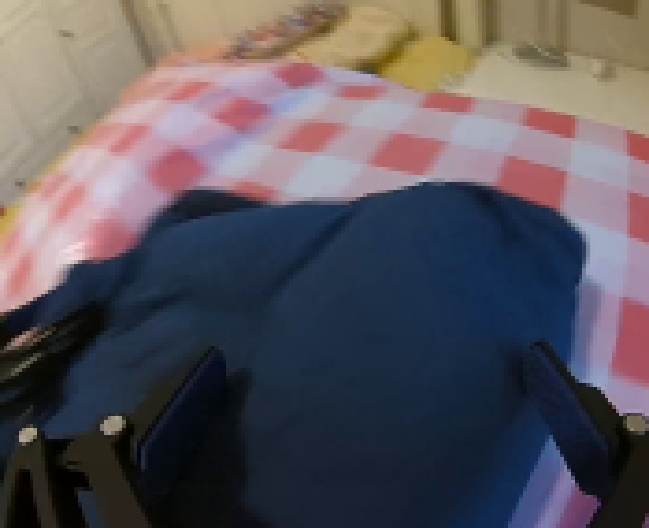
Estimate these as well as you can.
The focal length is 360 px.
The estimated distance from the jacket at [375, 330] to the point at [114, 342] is 12.1 cm.
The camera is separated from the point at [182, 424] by 8.2 cm.
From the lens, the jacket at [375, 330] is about 10.3 cm away.
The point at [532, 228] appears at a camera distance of 13.1 cm.
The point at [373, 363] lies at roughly 9.8 cm from the camera.
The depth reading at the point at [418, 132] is 32.5 cm.
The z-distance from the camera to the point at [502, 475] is 8.4 cm.
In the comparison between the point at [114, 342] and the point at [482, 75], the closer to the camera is the point at [114, 342].
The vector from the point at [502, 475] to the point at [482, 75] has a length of 83.1 cm.
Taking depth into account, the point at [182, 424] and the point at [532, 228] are 14.6 cm apart.
